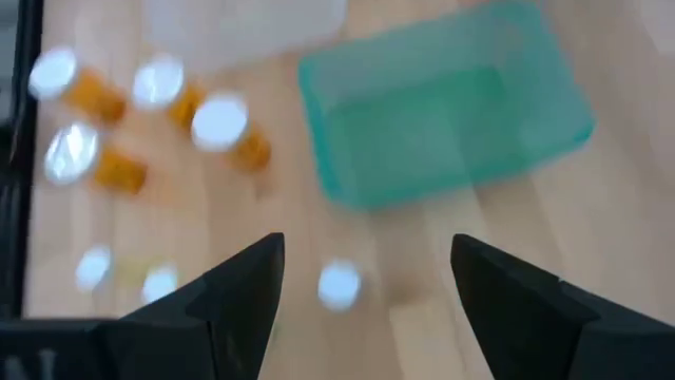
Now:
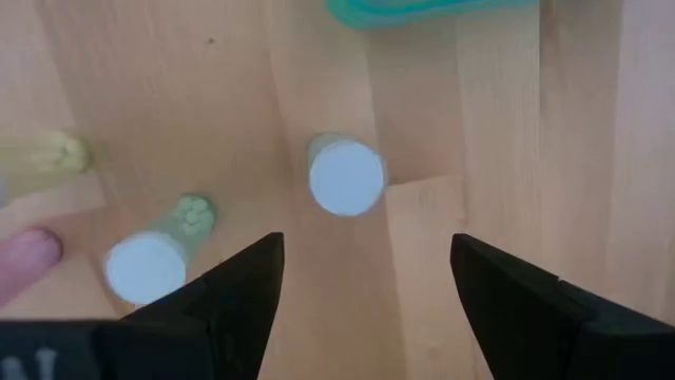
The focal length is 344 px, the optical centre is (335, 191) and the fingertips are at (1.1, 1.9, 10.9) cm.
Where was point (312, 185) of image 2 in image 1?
[319, 291]
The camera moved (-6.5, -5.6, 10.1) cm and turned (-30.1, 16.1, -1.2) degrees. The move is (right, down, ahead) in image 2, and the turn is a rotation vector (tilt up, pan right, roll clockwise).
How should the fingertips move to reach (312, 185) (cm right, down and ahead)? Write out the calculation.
In image 1: (319, 291)
Lens distortion: small
With the camera's turn undone = (319, 291) rotated by (30.1, -16.1, 1.2) degrees = (216, 104)
Disparity in x = 216 − 312 = -96 px
Pixels from centre = 216 − 335 = -119 px
Depth = (focal length × move right − pixels from centre × move ahead) ÷ disparity = (344 × (-6.5) − (-119) × 10.1) ÷ (-96) = (-2236 − (-1201.9)) ÷ (-96) = -1034.1 ÷ (-96) = 10.8 cm
Right of the camera = (x − centre x) × depth ÷ focal length = (312 − 335) × 10.8 ÷ 344 = -0.7 cm
Down from the camera = (y − centre y) × depth ÷ focal length = (185 − 191) × 10.8 ÷ 344 = -0.2 cm
Offset = (right, down, depth) − fingertips = (-0.7, -0.2, 10.8) − (1.1, 1.9, 10.9) = (-1.8, -2.1, -0.1) cm
If I closed now, would that point be between the fingertips? no
